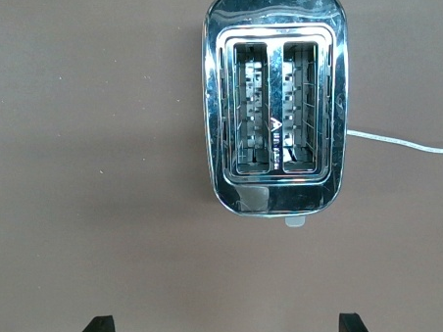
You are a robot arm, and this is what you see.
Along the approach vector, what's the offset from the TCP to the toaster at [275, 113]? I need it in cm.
25.7 cm
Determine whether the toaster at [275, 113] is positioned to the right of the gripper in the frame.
yes
